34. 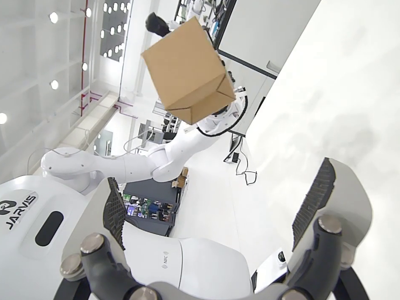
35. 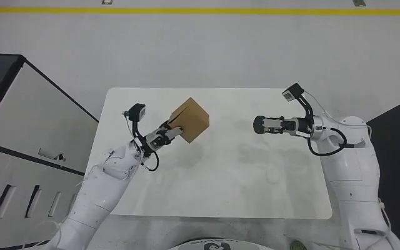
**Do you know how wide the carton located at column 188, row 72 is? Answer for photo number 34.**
3.3 in

